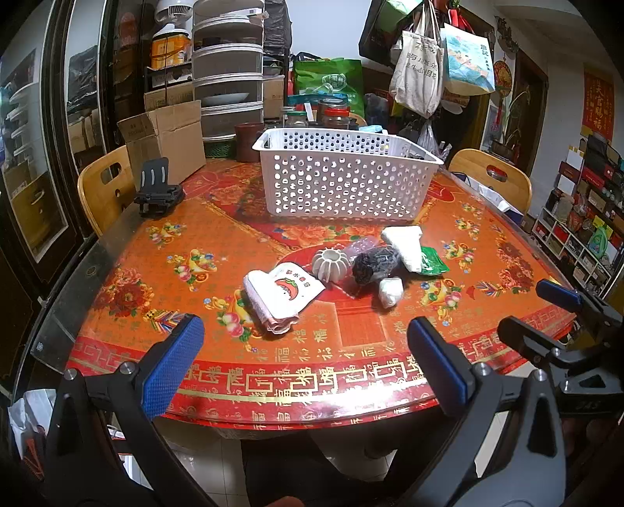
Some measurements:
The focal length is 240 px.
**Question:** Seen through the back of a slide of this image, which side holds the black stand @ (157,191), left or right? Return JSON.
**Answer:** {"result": "right"}

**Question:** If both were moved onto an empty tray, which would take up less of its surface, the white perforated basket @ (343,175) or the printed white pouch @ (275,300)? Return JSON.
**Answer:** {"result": "the printed white pouch"}

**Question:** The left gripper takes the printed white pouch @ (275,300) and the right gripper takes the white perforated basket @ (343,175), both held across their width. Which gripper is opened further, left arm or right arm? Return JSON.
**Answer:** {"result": "right arm"}

